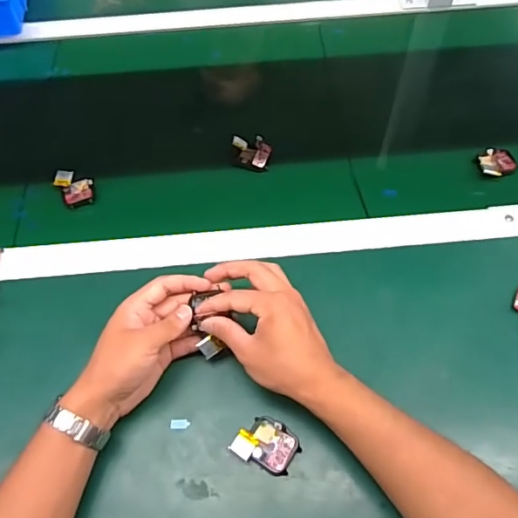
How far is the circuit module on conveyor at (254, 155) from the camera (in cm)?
61.3
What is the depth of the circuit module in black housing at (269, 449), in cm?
43.3
